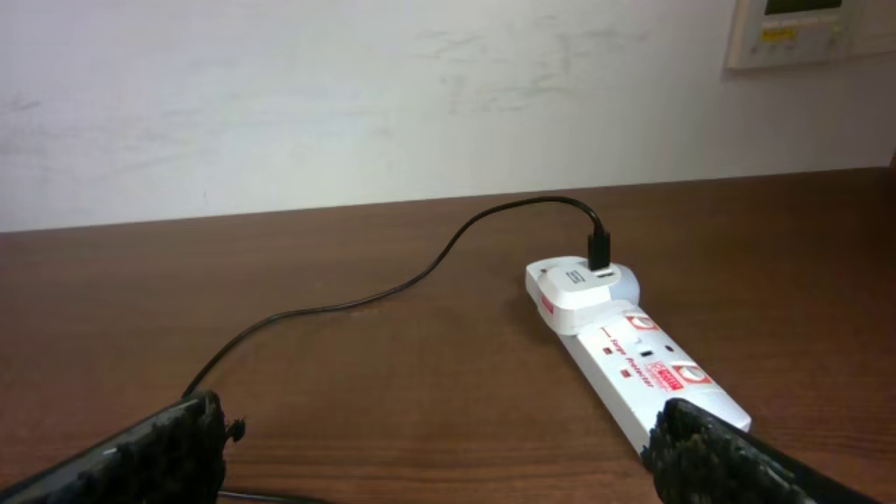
From the hand's current position, the black connector seen at (x=598, y=240) is to the right.
The approach depth from the fingertips to the black connector seen at (x=598, y=240) is about 22.9 cm.
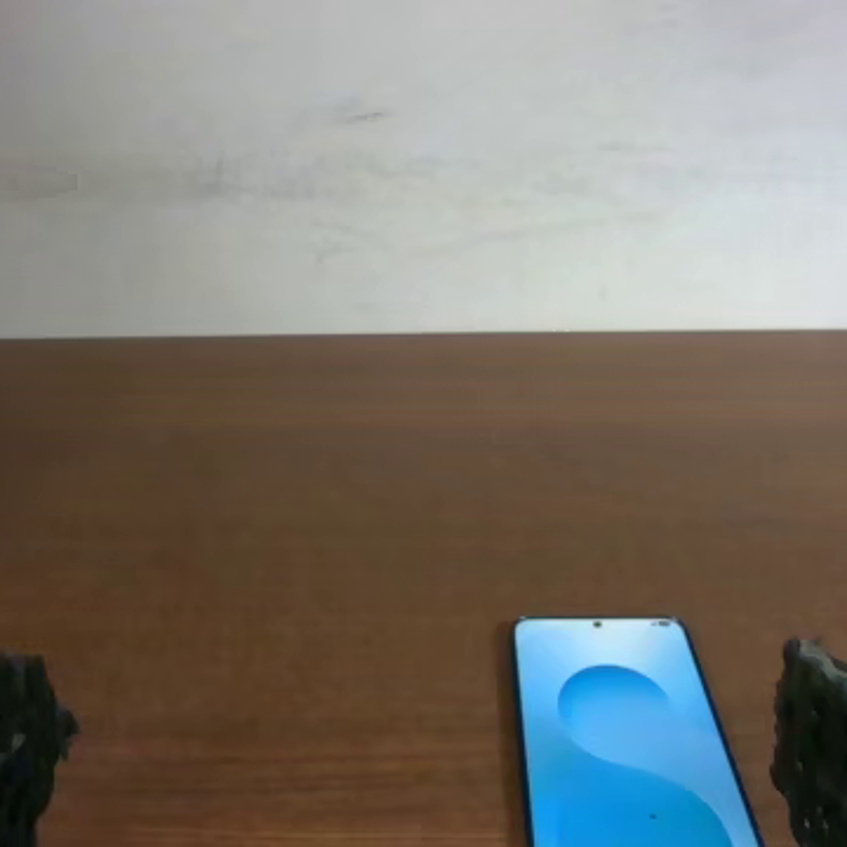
From the hand's current position, the phone seen at (x=634, y=779) is to the right.
The approach depth from the fingertips to the phone seen at (x=634, y=779) is about 11.3 cm.
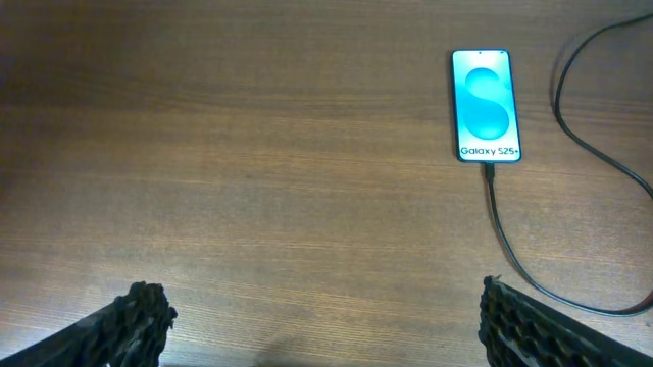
From the hand's current position, the phone seen at (x=488, y=143) is to the right.
The approach depth from the fingertips to the phone seen at (x=488, y=143) is about 31.6 cm.
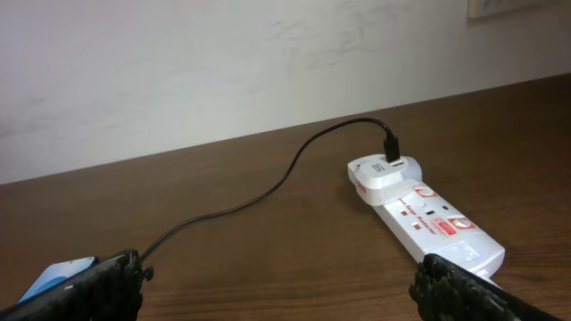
From the hand's current position, the phone seen at (x=60, y=271) is to the left.
The approach depth from the fingertips to the phone seen at (x=60, y=271) is about 20.3 cm.
